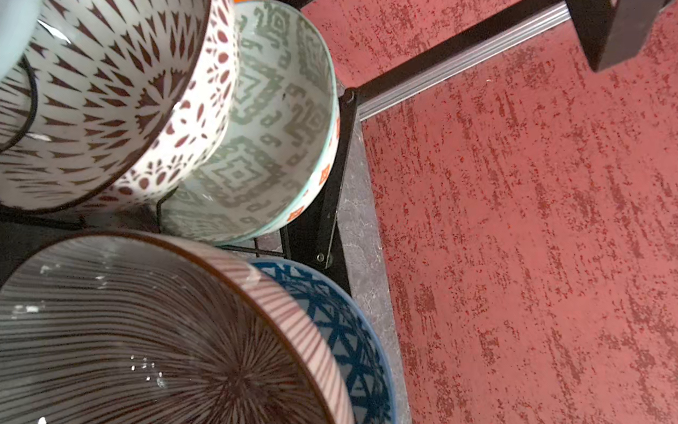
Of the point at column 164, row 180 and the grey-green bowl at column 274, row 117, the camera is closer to the point at column 164, row 180.
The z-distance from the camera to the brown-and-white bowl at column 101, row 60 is 6.7 inches.
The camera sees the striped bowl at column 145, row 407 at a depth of 4.9 inches.
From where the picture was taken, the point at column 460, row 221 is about 21.5 inches away.
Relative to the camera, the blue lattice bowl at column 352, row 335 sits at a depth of 5.6 inches.
